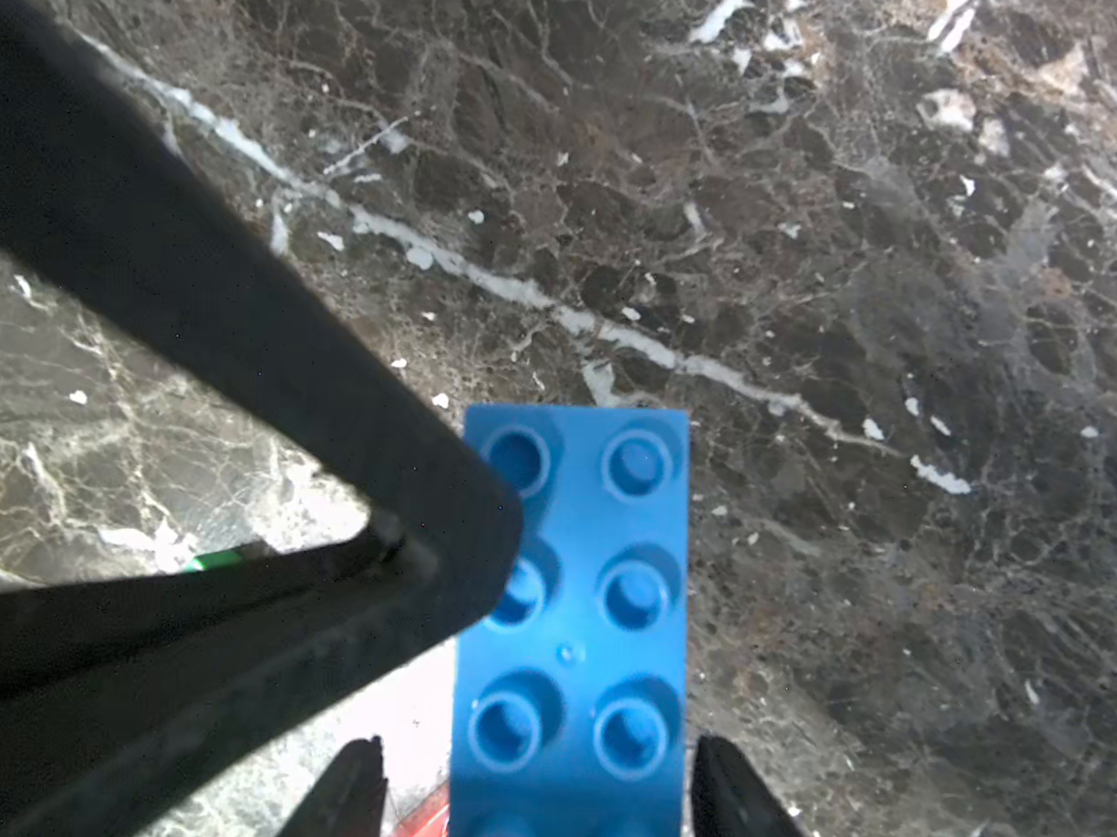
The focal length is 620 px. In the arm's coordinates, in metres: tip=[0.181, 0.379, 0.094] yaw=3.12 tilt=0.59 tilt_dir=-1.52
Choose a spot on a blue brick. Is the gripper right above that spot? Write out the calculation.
Blue brick: at (569, 612)
Where the gripper would land: (536, 767)
Error right in the picture ≈ 0.004 m
Error up in the picture ≈ 0.024 m
Picture right, in the arm's axes = (cos(yaw), sin(yaw)) = (cos(3.12), sin(3.12)) = (-1.000, 0.022)
Picture up, in the arm's axes = (-sin(yaw), cos(yaw)) = (-0.022, -1.000)
Move = error right · picture right + error up · picture up = 0.004 · (-1.000, 0.022) + 0.024 · (-0.022, -1.000) = (-0.005, -0.024) m
Target = tip + move = (0.181, 0.379) + (-0.005, -0.024) = (0.176, 0.355) m
Distance to move = √((-0.005)² + (-0.024)²) = 0.025 m
Lined up (within 0.02 m)? 0.025 ≥ 0.02, so no
